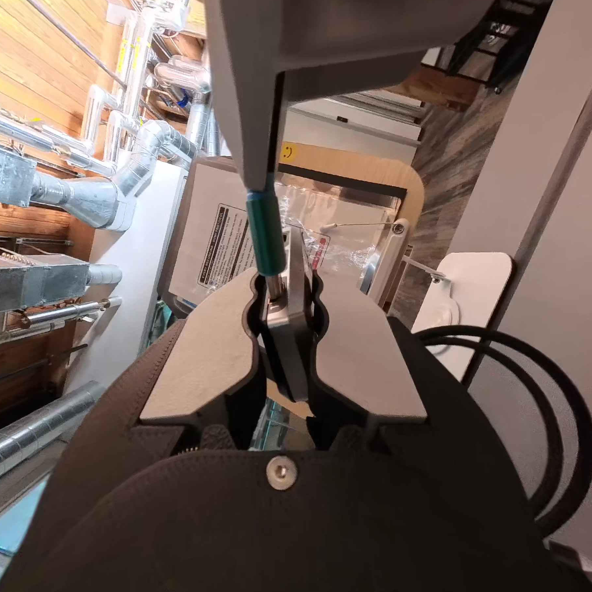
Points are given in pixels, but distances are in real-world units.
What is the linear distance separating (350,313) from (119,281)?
10.627 feet

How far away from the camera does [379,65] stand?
0.286 feet

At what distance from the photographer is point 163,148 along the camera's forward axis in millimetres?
2683

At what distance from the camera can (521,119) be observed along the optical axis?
14.55 inches

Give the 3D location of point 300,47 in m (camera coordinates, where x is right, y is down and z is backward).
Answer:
(0.001, -0.053, -0.055)

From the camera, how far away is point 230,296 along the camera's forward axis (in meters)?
0.104

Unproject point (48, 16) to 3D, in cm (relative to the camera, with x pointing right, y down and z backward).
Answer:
(-156.7, -177.6, -158.6)

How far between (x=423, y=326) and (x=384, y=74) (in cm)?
40.9

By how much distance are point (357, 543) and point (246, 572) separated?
0.017 meters

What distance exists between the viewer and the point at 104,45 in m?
2.412

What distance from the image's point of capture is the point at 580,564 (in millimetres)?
165

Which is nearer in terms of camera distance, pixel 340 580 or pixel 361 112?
pixel 340 580

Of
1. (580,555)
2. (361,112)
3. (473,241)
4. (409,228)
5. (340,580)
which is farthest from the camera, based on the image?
(361,112)

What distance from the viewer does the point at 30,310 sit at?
1.975m

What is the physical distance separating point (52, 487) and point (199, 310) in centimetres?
5.7

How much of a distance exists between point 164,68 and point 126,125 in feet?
3.027

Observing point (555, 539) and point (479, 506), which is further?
point (555, 539)

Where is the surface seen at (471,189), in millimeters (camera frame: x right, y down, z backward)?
(1257, -775, -1899)

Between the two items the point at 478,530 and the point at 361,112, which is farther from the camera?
the point at 361,112

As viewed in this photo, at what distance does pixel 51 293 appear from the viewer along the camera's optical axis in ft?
6.514

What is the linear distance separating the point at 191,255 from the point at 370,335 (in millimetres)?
379

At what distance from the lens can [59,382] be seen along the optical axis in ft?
9.811

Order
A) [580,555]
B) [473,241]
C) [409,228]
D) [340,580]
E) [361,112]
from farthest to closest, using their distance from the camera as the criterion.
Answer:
[361,112]
[473,241]
[409,228]
[580,555]
[340,580]
